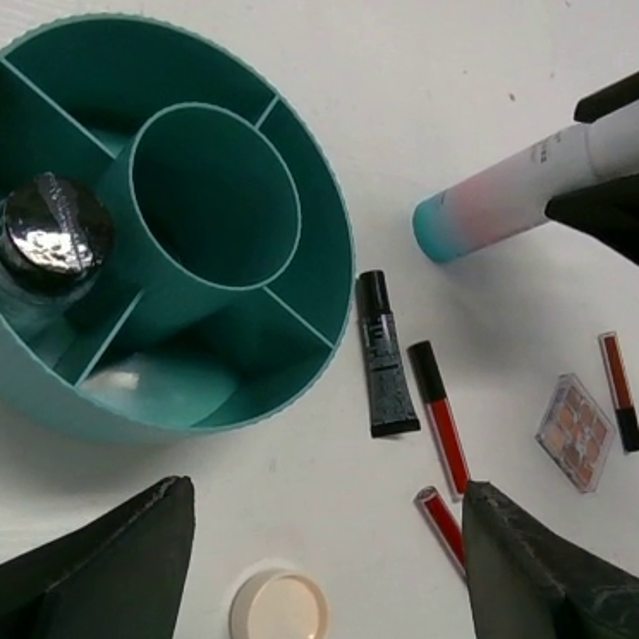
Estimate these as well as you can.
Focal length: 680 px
> Horizontally speaking, is the bottle seen at [497, 203] right of the tool tip?
yes
> Are my fingertips within 1000 mm of the palette?
yes
> How far back from the lens is the bottle seen at [497, 203]?
approximately 397 mm
